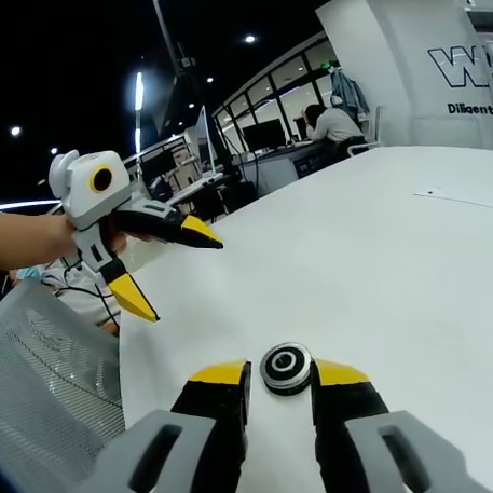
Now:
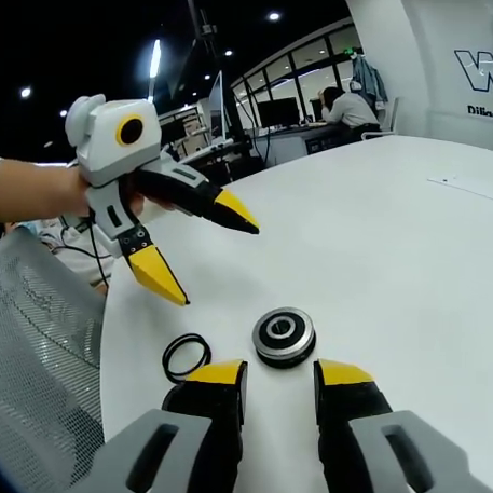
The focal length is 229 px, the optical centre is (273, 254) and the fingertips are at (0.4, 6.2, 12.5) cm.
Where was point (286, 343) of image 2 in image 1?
[289, 375]
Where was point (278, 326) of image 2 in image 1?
[282, 360]
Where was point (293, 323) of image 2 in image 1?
[294, 356]
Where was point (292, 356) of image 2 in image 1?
[295, 385]
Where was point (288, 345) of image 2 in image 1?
[291, 376]
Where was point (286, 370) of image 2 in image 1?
[289, 397]
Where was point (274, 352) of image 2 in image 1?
[279, 383]
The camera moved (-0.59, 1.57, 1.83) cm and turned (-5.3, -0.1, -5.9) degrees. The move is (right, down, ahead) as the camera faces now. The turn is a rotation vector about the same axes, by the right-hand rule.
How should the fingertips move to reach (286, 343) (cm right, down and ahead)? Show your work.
Same point in image 1: (289, 375)
Lens distortion: too large to triangulate
Depth ≈ 13.6 cm
Right of the camera ≈ 0.8 cm
Down from the camera ≈ 5.6 cm
Offset = (right, down, depth) − fingertips = (0.8, 5.6, 13.6) − (0.4, 6.2, 12.5) = (0.4, -0.6, 1.1) cm
Between the fingers? maybe
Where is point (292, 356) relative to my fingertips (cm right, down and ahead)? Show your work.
Same point in image 1: (295, 385)
Lens distortion: too large to triangulate
Depth ≈ 13.2 cm
Right of the camera ≈ 1.2 cm
Down from the camera ≈ 6.3 cm
Offset = (right, down, depth) − fingertips = (1.2, 6.3, 13.2) − (0.4, 6.2, 12.5) = (0.8, 0.1, 0.7) cm
Between the fingers? maybe
